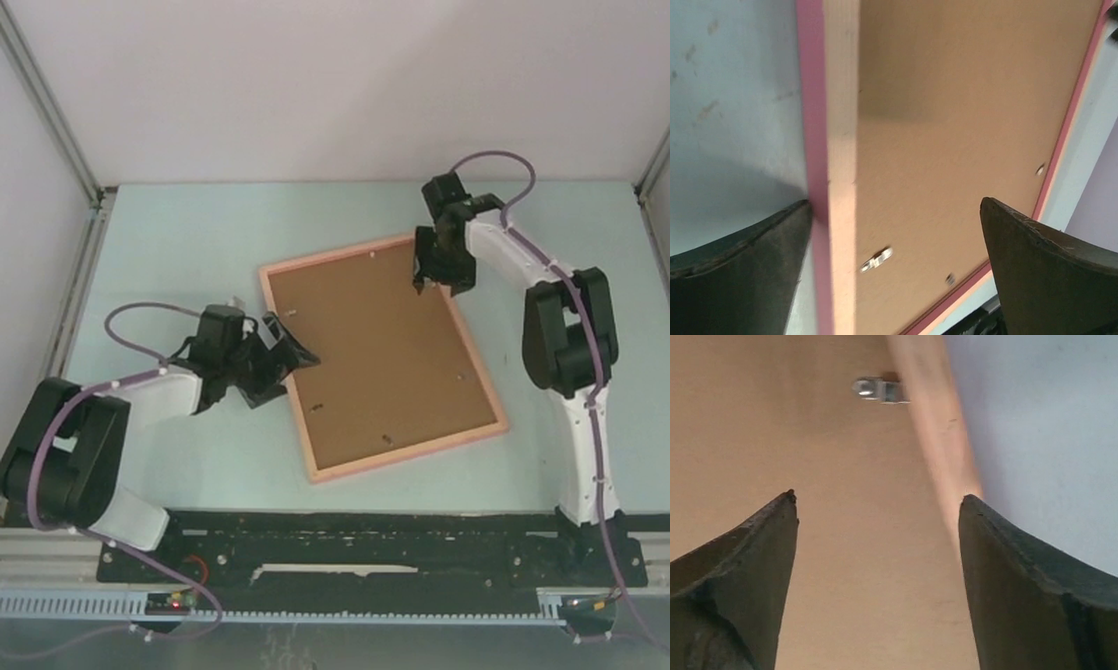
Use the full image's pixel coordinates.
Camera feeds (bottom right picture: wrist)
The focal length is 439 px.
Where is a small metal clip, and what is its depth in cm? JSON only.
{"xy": [879, 390], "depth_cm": 16.0}
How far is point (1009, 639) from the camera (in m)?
0.090
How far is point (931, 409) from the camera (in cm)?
16.0
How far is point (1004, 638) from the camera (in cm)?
9.4
